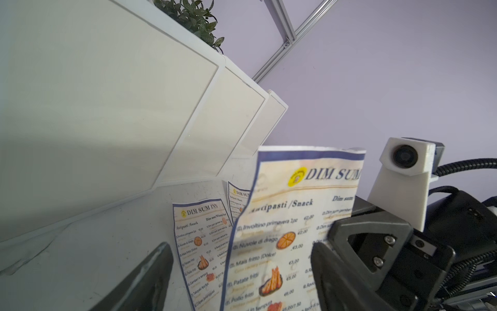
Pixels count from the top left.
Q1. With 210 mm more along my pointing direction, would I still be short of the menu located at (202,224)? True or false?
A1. false

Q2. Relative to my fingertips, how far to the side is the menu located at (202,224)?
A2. 7.7 cm left

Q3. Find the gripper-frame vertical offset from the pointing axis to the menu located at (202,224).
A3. 16.5 cm down

